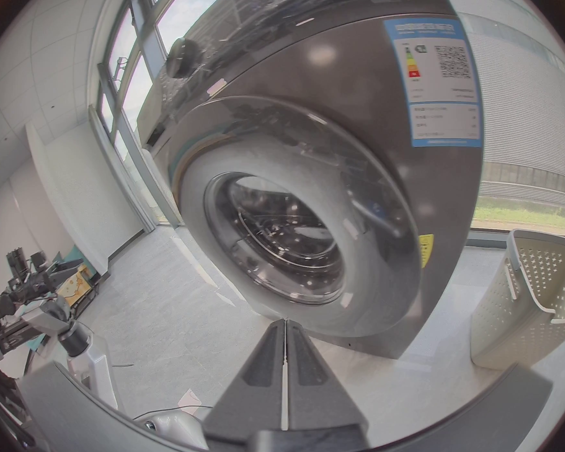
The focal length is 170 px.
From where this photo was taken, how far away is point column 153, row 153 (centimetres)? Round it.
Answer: 33 cm.
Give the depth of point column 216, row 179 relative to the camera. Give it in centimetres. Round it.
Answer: I'd say 28 cm.
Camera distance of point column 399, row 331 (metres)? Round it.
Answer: Maybe 0.27 m.
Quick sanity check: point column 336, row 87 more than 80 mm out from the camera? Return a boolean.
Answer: True
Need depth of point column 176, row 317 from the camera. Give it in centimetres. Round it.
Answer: Close to 82 cm.
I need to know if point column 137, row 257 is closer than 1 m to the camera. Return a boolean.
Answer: False
